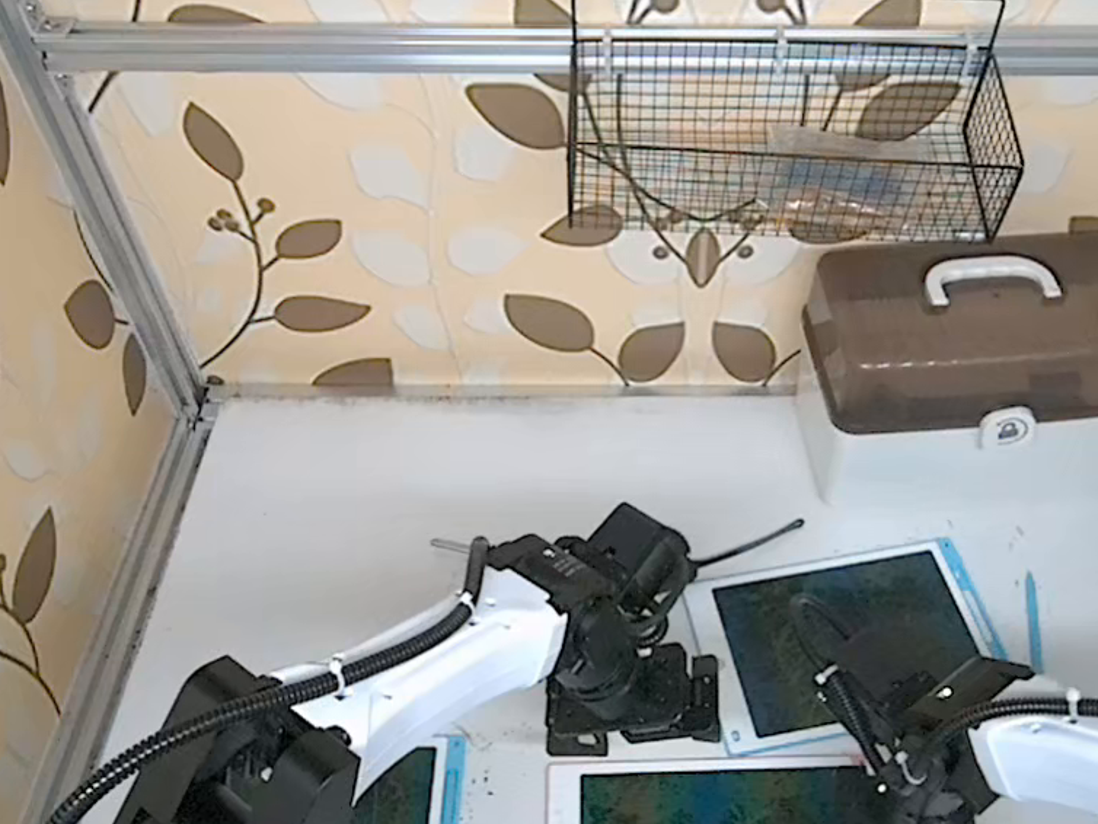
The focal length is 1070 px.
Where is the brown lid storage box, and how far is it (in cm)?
(932, 385), 109.4 cm
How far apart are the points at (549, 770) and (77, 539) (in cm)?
50.9
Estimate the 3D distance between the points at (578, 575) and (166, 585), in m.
0.611
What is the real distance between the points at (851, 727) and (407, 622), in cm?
33.5
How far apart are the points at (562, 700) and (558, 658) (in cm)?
18.6
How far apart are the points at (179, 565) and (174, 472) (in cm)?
16.9
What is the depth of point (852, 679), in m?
0.740
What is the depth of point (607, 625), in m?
0.657
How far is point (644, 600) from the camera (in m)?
0.743
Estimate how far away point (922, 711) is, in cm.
66.9
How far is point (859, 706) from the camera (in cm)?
74.3
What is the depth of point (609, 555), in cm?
72.6
